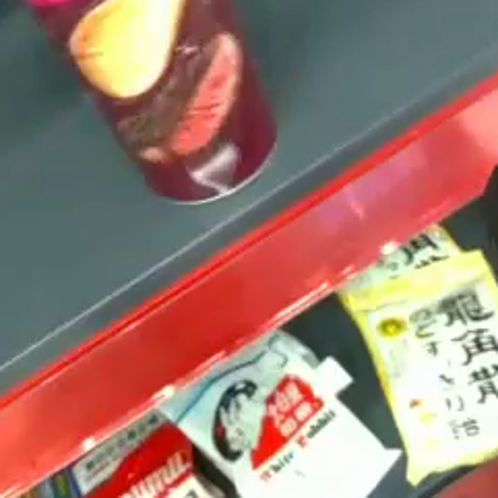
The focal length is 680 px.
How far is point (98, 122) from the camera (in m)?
0.35
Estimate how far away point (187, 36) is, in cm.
22.3
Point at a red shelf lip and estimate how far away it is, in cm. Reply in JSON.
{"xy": [422, 174], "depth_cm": 27.0}
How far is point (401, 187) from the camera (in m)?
0.27
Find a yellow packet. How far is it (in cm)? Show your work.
Position in the image: (474, 408)
Edge pixels: (425, 268), (489, 458)
Size in pixels = sqrt((489 - 425)**2 + (458 - 268)**2) = 200 px
Real size ~ 18.2 cm
Depth = focal length * real size / size in pixels = 680 * 18.2 / 200 = 61.9 cm
